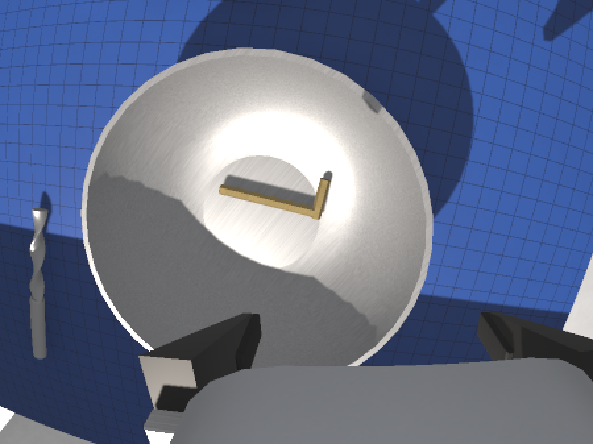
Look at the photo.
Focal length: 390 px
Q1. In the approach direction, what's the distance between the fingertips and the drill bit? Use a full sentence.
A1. The remaining forward travel before the fingers are even with the drill bit is 9.6 centimetres.

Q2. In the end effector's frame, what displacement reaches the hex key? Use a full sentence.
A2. To touch the hex key, the robot must shift its gripper 3.8 centimetres left, 1.5 centimetres up and 9.7 centimetres forward.

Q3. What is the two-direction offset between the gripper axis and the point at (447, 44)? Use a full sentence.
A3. The lateral and vertical move bringing the gripper in line with the point at (447, 44) is 4.7 centimetres right and 10.1 centimetres up.

